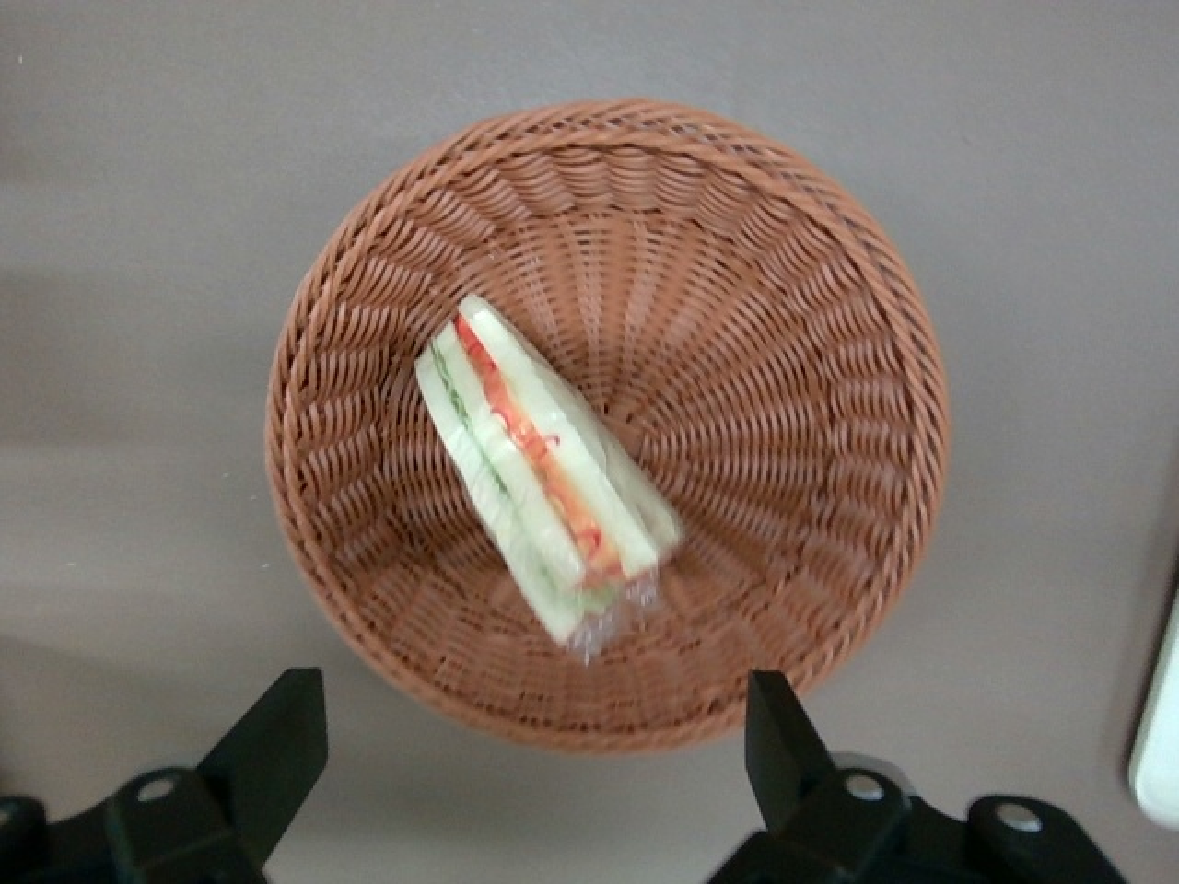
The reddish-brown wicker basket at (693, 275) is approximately two hundred eighty-seven millimetres in width.
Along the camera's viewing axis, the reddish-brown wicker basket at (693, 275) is three hundred twenty-six millimetres out.
